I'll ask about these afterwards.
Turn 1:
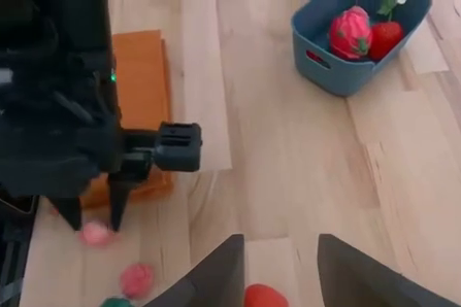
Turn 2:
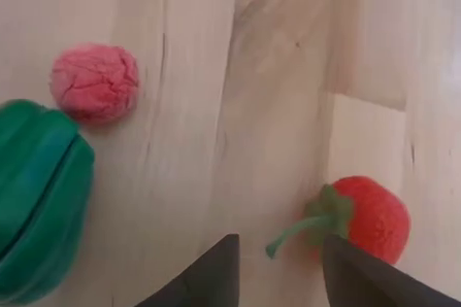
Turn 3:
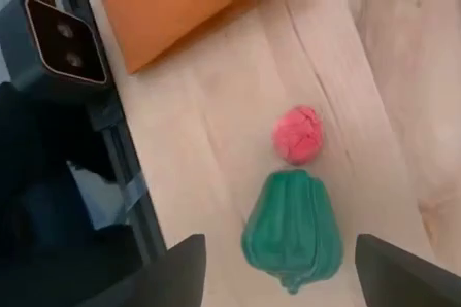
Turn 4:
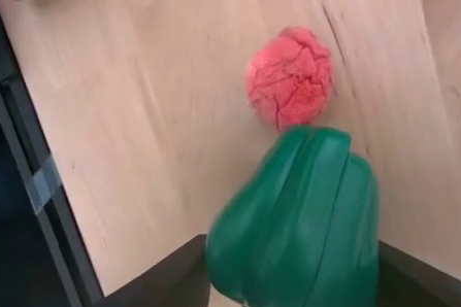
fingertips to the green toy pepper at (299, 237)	3cm
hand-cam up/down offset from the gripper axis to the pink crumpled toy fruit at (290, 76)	5cm up
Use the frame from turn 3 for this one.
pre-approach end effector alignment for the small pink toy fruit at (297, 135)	1cm right / 2cm up
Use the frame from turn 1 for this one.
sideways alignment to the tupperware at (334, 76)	7cm right
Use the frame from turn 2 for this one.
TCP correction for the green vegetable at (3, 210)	7cm left / 2cm up
